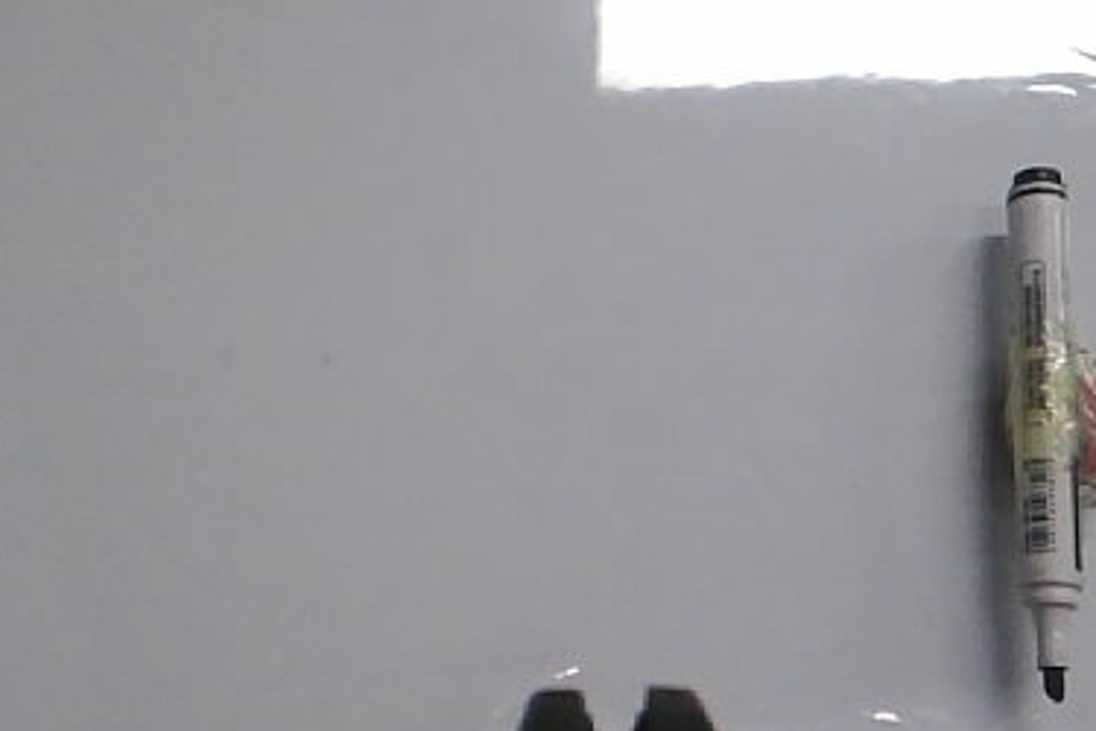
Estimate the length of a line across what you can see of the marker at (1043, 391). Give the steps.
Physical size ≈ 13.5 cm
Endpoints: (1039, 167), (1050, 697)
Apparent size = √((1050 − 1039)² + (697 − 167)²) = 530 px
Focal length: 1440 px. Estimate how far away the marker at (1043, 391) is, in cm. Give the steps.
Distance = focal length × physical size / apparent size = 1440 × 13.5 / 530 = 36.7 cm
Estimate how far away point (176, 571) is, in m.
0.348
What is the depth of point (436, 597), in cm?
35.1
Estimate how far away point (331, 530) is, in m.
0.354
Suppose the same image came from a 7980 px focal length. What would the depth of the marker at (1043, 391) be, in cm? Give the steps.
Distance = focal length × physical size / apparent size = 7980 × 13.5 / 530 = 203.3 cm
